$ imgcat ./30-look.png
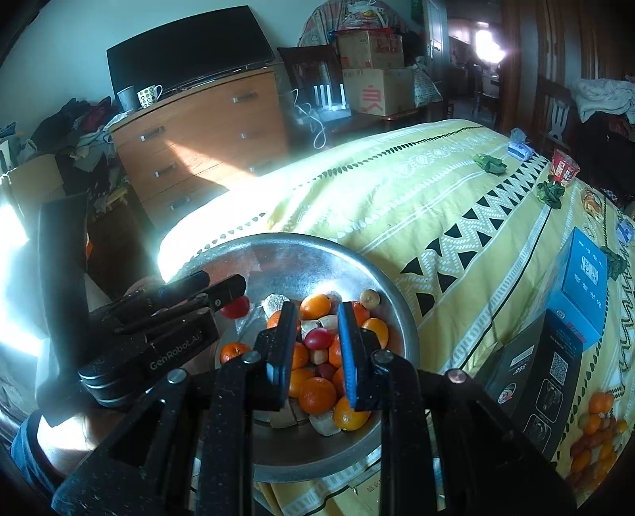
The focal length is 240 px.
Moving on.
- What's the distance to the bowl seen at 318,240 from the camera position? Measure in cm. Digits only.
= 31.9
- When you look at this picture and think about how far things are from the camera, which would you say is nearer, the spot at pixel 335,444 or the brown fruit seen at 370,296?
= spot at pixel 335,444
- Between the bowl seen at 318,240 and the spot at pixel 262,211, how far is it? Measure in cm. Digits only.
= 20.6
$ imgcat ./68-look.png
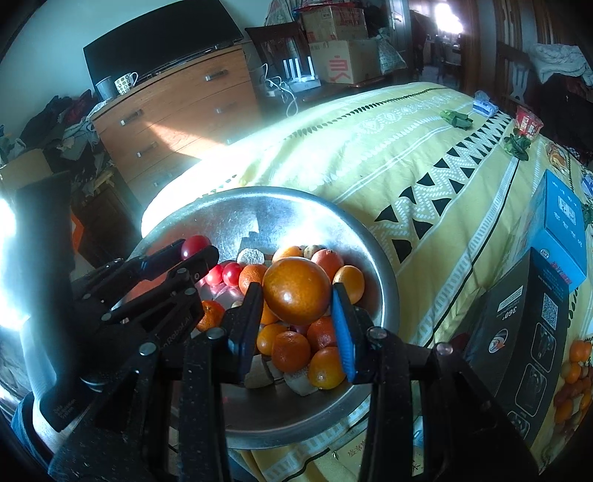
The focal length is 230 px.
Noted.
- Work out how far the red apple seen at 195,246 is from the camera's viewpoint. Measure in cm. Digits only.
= 17.9
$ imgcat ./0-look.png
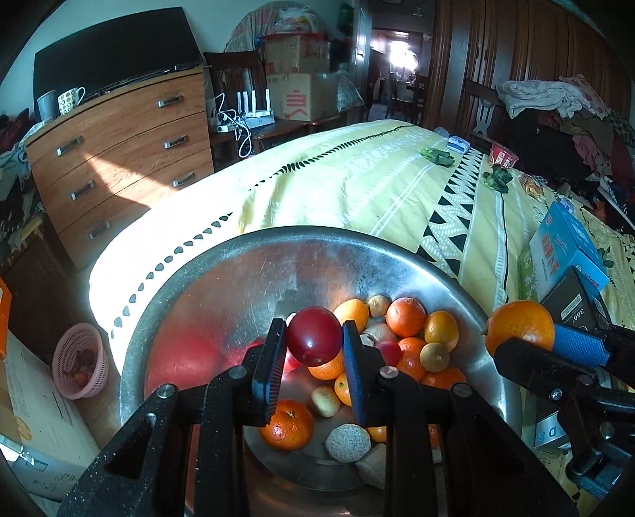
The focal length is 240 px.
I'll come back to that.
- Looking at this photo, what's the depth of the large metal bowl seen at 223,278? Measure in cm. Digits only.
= 18.4
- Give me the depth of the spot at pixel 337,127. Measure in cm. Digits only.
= 167.8
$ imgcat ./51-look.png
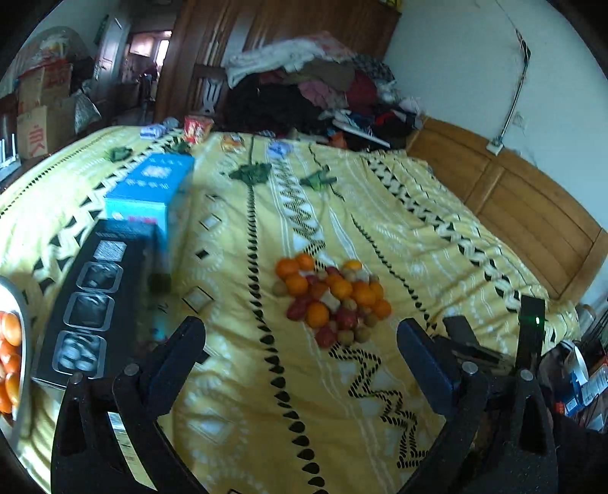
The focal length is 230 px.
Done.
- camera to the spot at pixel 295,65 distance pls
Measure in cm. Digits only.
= 119.6
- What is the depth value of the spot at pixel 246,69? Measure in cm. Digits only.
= 112.8
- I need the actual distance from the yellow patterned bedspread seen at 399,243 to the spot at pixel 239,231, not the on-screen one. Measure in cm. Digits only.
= 44.3
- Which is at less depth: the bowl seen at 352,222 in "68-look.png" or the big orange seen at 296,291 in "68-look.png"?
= big orange
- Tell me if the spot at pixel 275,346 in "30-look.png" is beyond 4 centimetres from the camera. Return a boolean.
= true
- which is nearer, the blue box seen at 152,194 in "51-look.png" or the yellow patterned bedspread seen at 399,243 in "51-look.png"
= blue box
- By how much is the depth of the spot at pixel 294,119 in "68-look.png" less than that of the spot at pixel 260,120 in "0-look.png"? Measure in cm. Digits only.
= 61.3
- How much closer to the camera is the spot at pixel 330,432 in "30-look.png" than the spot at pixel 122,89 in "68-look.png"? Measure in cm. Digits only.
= 43.3
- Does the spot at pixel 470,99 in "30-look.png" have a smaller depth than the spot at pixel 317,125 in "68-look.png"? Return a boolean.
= false
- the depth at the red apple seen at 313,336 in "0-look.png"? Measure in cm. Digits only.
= 10.4
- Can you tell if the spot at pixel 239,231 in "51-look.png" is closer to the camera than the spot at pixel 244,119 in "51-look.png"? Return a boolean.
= true
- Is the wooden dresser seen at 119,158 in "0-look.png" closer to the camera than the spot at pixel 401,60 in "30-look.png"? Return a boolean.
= true
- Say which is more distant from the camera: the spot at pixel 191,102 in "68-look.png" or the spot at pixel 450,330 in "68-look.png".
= spot at pixel 191,102 in "68-look.png"
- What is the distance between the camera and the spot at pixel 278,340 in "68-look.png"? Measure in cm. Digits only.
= 18.6
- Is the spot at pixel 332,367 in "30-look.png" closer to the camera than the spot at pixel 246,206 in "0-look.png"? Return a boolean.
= true
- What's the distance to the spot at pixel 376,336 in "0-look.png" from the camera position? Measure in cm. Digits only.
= 21.1
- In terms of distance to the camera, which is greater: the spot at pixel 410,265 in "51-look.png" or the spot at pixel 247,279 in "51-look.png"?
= spot at pixel 410,265 in "51-look.png"
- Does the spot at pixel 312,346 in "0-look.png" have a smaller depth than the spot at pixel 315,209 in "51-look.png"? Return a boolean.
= true
